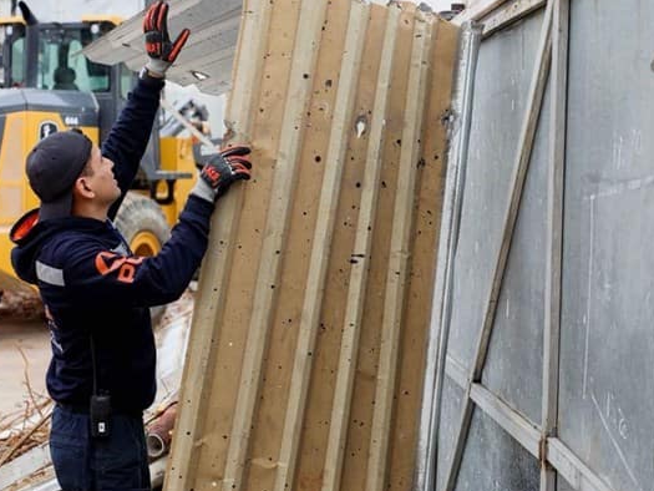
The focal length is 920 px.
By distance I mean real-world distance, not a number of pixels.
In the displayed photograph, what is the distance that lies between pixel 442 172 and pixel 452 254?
1.07 ft

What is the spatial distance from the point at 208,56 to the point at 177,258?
205 centimetres

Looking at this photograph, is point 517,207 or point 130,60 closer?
point 517,207

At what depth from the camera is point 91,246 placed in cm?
291

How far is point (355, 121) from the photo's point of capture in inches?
114

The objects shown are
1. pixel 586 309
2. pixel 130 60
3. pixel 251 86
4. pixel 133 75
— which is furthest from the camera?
pixel 133 75

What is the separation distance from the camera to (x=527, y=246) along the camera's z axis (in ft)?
8.99

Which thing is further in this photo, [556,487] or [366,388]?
[366,388]

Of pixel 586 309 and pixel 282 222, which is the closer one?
pixel 586 309

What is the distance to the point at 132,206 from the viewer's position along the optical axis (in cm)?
977

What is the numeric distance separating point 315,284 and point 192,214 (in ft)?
1.46

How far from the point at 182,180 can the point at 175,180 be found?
0.58 ft

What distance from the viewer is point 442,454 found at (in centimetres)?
351

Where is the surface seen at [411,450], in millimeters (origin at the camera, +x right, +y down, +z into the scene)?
(277, 670, 3012)

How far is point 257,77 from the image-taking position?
2.81 meters

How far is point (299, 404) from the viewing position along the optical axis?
2.89 m

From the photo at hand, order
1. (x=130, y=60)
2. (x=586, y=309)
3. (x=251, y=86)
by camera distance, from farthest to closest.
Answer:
1. (x=130, y=60)
2. (x=251, y=86)
3. (x=586, y=309)

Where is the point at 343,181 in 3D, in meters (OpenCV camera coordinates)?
(0.05, -0.20, 2.89)

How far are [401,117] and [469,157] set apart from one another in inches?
20.6

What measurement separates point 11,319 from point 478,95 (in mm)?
8866

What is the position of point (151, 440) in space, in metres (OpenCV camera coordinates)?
(-0.78, 0.86, 4.05)

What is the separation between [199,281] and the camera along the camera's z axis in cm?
284

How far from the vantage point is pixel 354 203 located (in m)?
2.90
